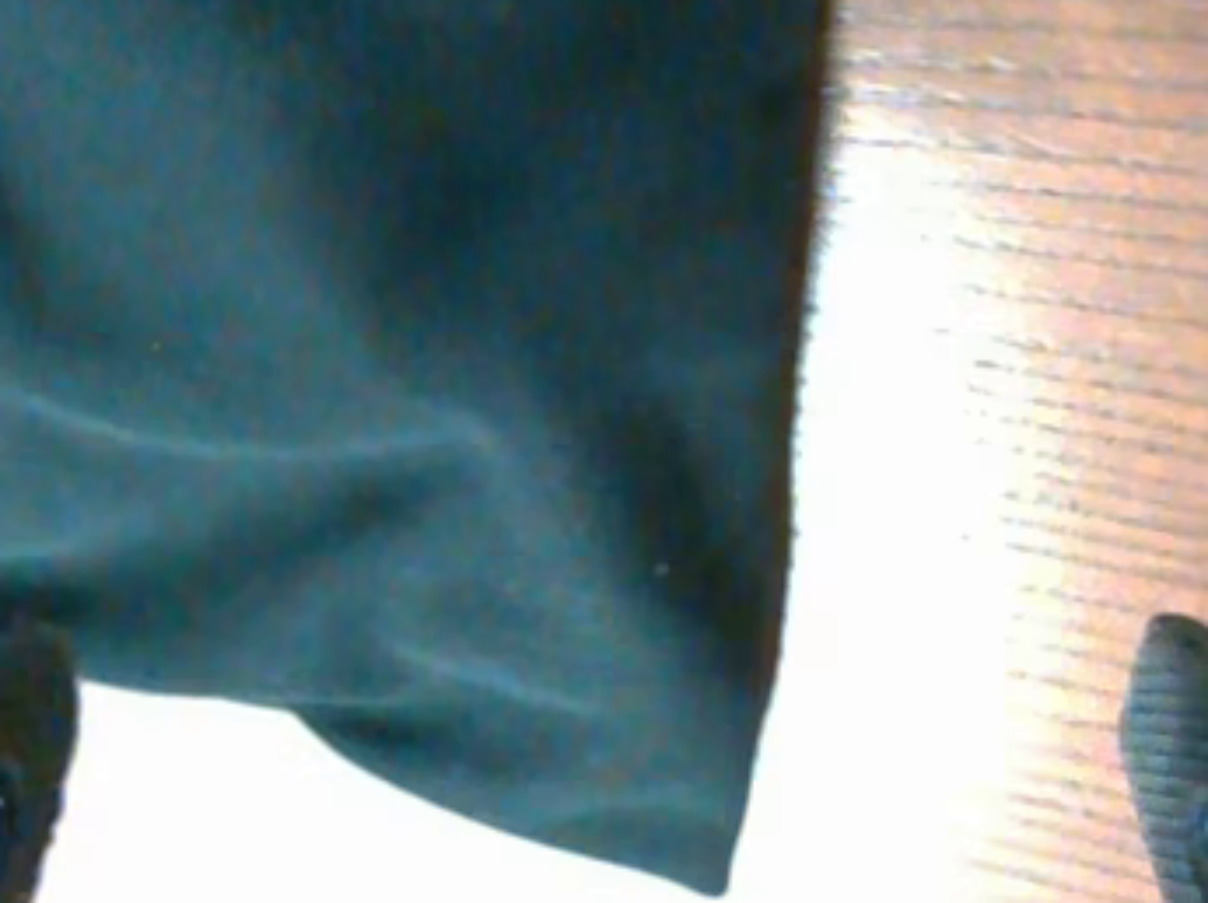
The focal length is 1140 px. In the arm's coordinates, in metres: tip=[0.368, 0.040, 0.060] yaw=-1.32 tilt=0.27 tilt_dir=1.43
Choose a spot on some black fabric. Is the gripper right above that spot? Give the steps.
Black fabric: at (159, 33)
Spot straight below the gripper: (716, 406)
Error right in the picture: about -0.061 m
Error up in the picture: about 0.049 m
Picture right, in the arm's axes = (cos(yaw), sin(yaw)) = (cos(-1.32), sin(-1.32)) = (0.248, -0.969)
Picture up, in the arm's axes = (-sin(yaw), cos(yaw)) = (0.969, 0.248)
Move = error right * picture right + error up * picture up = -0.061 * (0.248, -0.969) + 0.049 * (0.969, 0.248) = (0.032, 0.071) m
New position = tip + move = (0.368, 0.040) + (0.032, 0.071) = (0.400, 0.111) m
Length of the move = sqrt(0.032^2 + 0.071^2) = 0.078 m
Lined up (within 0.02 m)? 0.078 >= 0.02, so no
